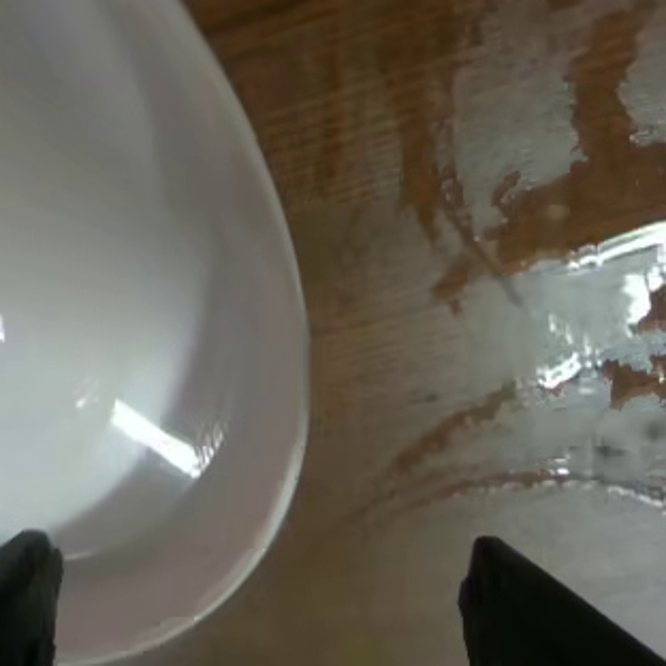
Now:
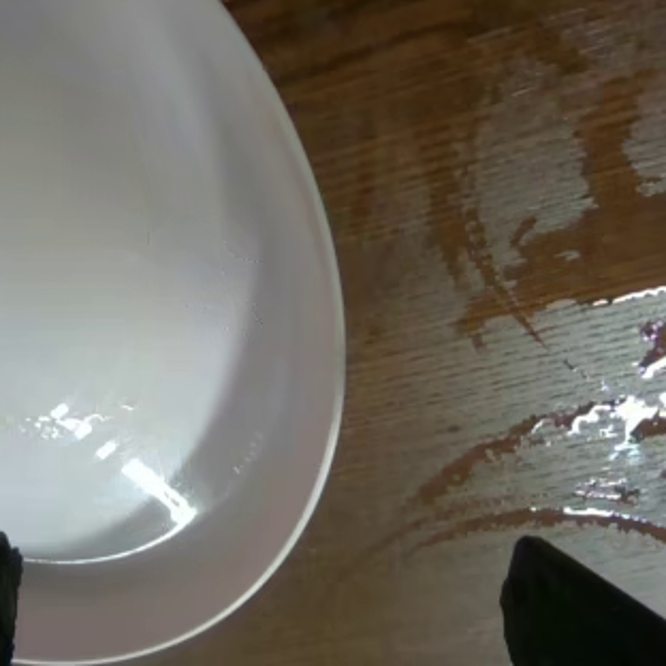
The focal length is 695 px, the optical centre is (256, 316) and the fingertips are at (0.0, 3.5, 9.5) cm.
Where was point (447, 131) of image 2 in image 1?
[421, 78]
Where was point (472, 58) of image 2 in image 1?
out of view
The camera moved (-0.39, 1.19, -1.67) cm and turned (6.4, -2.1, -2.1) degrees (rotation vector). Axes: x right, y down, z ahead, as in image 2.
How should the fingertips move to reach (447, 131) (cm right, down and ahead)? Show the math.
Same point in image 1: (421, 78)
Lens distortion: small
Without the rotation = (421, 78) rotated by (-6.4, 2.1, 2.1) degrees = (450, 167)
Parallax in y = 167 - 131 = 36 px
Pixels from centre = 167 - 316 = -149 px
Depth = (focal length × move down - pixels from centre × move ahead) / parallax = (695 × 1.19 - (-149) × (-1.67)) / 36 = (827.05 - 248.83) / 36 = 578.22 / 36 = 16.1 cm
Right of the camera = (x - centre x) × depth / focal length = (447 - 256) × 16.1 / 695 = 4.4 cm
Down from the camera = (y - centre y) × depth / focal length = (131 - 316) × 16.1 / 695 = -4.3 cm
Offset = (right, down, depth) - fingertips = (4.4, -4.3, 16.1) - (0.0, 3.5, 9.5) = (4.4, -7.8, 6.6) cm
Between the fingers? no
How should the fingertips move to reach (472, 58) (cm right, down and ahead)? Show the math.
Same point in image 1: out of view, so can't triangulate
Estimated depth ≈ 15.6 cm
Right of the camera = (x - centre x) × depth / focal length = (472 - 256) × 15.6 / 695 = 4.8 cm
Down from the camera = (y - centre y) × depth / focal length = (58 - 316) × 15.6 / 695 = -5.8 cm
Offset = (right, down, depth) - fingertips = (4.8, -5.8, 15.6) - (0.0, 3.5, 9.5) = (4.8, -9.3, 6.1) cm
Between the fingers? no
